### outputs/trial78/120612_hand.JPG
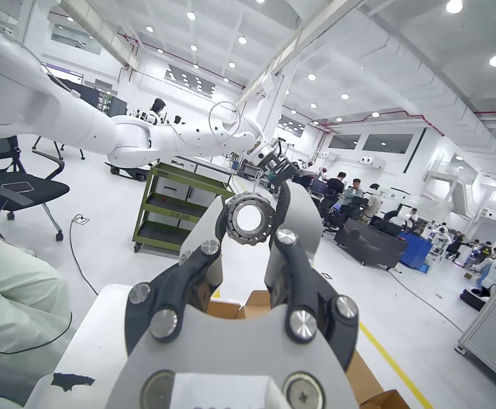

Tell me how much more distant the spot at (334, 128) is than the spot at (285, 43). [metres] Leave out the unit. 2.50
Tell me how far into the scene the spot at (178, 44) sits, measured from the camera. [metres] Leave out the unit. 5.45
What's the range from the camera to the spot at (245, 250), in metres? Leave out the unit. 2.18
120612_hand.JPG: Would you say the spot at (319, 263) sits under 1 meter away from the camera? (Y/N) N
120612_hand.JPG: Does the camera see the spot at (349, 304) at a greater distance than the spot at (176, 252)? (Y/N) N
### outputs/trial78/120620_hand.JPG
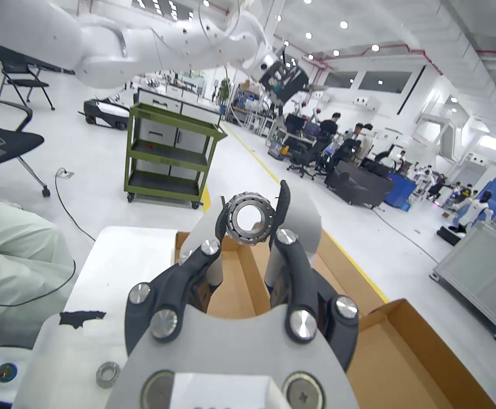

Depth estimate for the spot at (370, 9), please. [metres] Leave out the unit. 3.17
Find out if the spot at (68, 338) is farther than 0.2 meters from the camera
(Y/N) Y
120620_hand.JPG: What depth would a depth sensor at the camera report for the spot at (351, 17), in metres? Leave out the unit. 3.76
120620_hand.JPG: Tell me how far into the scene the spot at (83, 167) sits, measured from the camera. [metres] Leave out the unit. 1.72
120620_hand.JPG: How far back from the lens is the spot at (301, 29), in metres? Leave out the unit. 5.03
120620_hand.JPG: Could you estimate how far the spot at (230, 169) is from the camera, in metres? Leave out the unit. 2.76
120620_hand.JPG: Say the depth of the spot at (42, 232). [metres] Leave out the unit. 0.60
